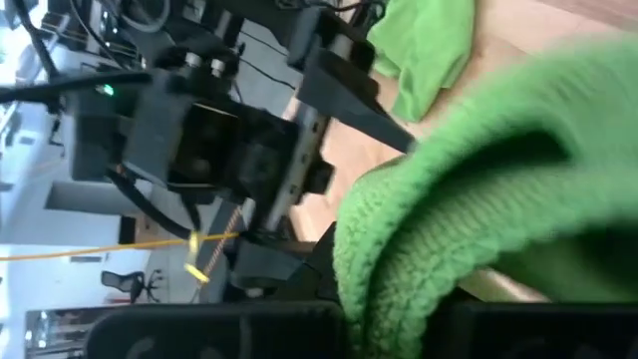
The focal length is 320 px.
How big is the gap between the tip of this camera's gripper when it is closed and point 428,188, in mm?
52

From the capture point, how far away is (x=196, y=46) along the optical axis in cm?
25.6

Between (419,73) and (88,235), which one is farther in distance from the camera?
(88,235)

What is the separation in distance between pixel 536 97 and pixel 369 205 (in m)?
0.04

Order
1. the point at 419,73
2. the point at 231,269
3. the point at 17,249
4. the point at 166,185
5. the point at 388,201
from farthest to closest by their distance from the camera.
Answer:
1. the point at 17,249
2. the point at 419,73
3. the point at 231,269
4. the point at 166,185
5. the point at 388,201

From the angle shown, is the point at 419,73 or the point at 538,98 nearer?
the point at 538,98

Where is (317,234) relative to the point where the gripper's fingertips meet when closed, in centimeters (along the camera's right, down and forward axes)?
(-1.8, 8.2, 51.6)

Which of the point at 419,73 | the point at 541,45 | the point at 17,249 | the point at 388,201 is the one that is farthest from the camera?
the point at 17,249

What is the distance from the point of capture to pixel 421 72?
1.443 ft

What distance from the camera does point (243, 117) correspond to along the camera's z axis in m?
0.18

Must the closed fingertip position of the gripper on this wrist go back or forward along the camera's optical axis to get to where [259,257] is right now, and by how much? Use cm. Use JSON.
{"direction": "forward", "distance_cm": 6.6}

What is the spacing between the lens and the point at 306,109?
0.19 meters

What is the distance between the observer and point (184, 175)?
0.17 m

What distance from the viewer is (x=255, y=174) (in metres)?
0.19

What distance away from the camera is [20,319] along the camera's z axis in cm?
444.0

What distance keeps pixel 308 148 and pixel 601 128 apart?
14.8cm

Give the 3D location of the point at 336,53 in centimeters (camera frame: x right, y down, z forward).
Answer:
(0.8, -7.4, 18.4)

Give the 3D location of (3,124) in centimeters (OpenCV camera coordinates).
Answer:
(-424.8, -77.8, 426.9)

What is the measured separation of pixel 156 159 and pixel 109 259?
6154 mm

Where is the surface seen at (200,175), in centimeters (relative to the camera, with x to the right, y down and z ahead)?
(-6.5, -0.4, 17.4)

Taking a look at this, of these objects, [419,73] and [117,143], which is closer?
[117,143]

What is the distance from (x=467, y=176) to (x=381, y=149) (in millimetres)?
464

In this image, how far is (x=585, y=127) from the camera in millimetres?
61

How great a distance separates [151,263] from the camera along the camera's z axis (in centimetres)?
542.3

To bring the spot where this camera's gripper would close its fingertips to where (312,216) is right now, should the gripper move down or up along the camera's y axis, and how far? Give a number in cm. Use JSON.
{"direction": "down", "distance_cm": 5.0}

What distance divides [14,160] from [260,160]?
5884 mm

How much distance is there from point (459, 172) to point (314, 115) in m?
0.14
